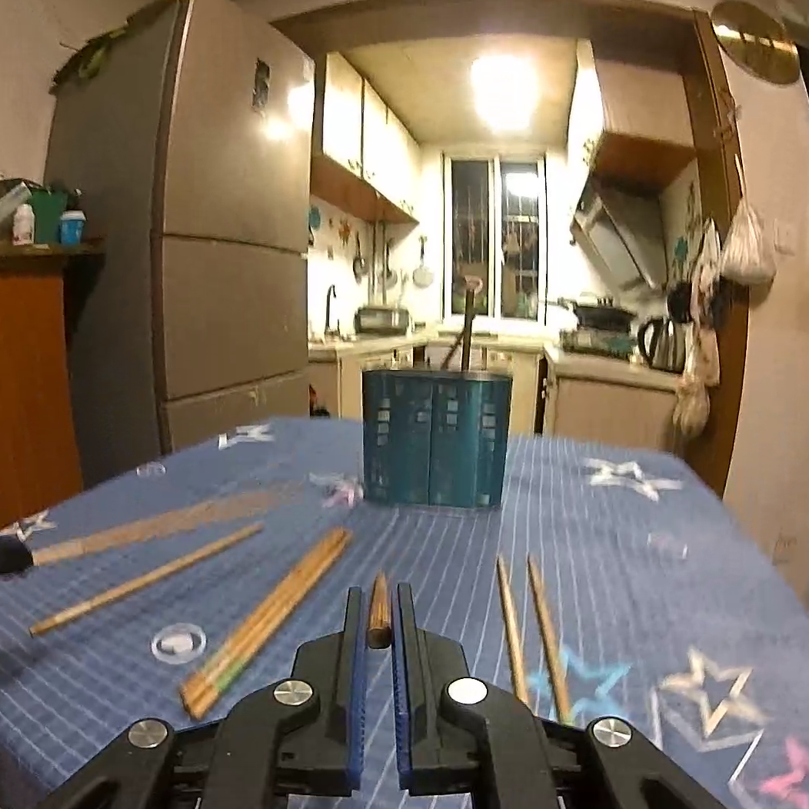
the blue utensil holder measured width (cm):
14.4
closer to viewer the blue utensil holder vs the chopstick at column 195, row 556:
chopstick
